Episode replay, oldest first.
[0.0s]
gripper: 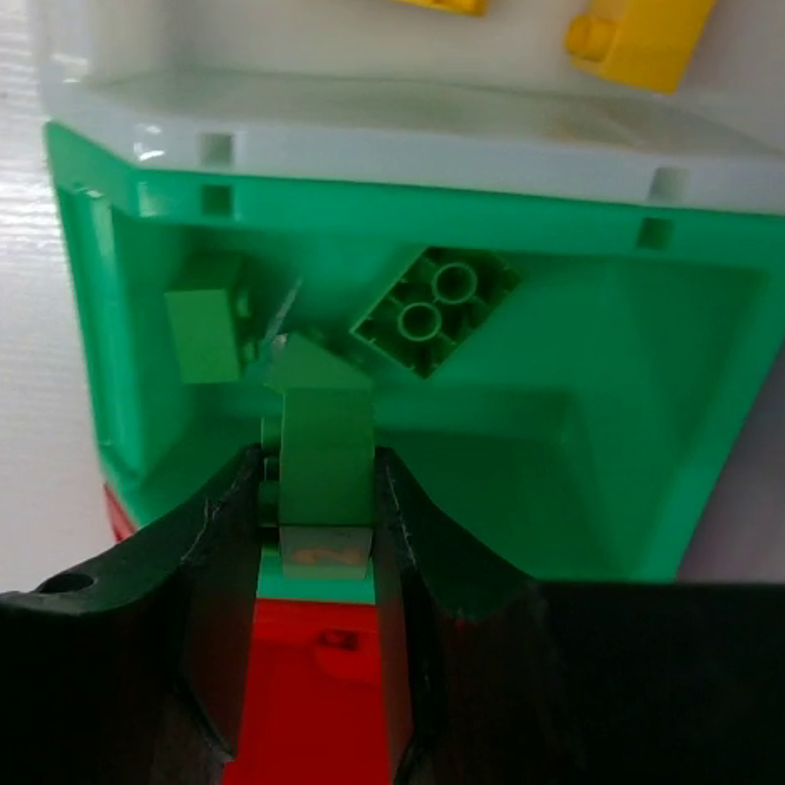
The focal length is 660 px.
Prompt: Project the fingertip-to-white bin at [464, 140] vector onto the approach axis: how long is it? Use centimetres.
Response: Approximately 3.5 centimeters.

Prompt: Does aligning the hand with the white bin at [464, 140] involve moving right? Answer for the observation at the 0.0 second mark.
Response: Yes.

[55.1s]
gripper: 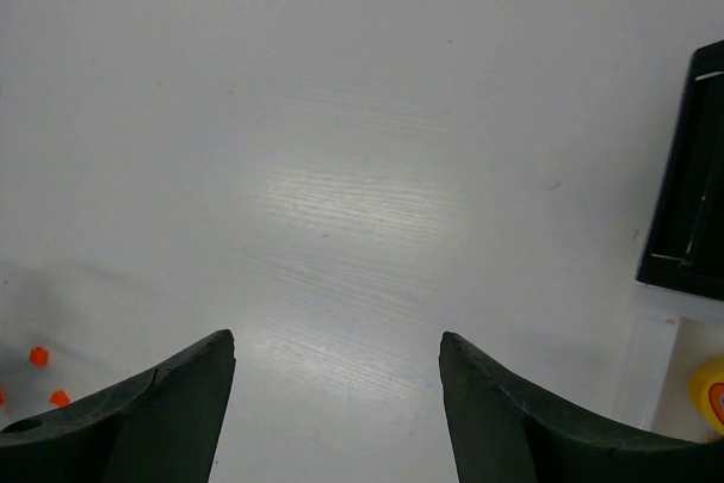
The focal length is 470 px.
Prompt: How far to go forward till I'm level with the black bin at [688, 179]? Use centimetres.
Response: Approximately 10.7 centimeters.

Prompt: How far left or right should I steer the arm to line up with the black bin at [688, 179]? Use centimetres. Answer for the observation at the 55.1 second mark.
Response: 17.1 centimeters to the right.

